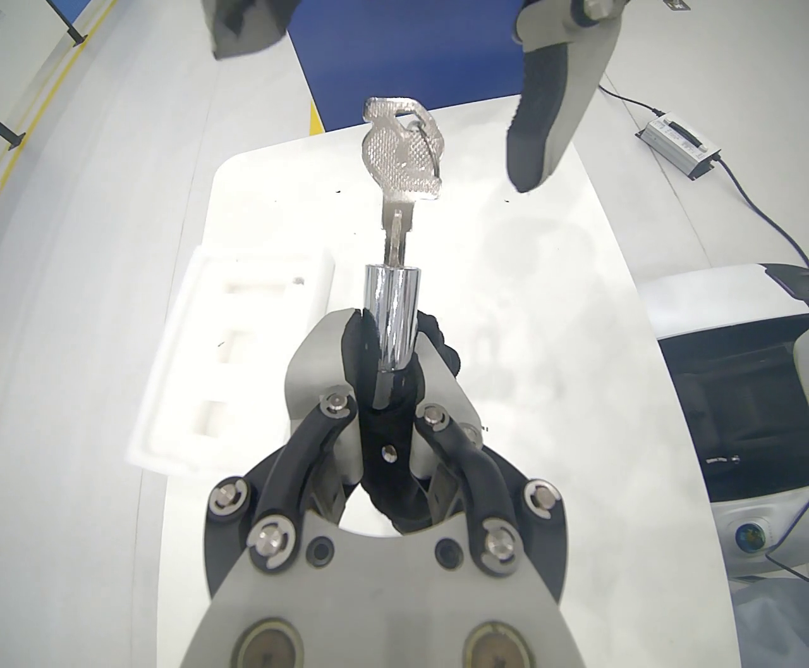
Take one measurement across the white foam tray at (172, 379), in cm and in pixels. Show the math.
Real span: about 29.6 cm
Opposite edges: (193, 477), (268, 247)
Apparent span = sqrt((268 - 193)^2 + (477 - 247)^2) = 242 px
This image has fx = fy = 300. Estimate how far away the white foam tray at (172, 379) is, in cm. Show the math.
Depth = focal length * real span / apparent span = 300 * 29.6 / 242 = 36.7 cm
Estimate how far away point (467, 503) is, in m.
0.07
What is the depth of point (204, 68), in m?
1.77
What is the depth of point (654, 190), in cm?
106.1
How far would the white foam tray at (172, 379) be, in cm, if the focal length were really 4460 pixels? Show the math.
Depth = focal length * real span / apparent span = 4460 * 29.6 / 242 = 545.5 cm
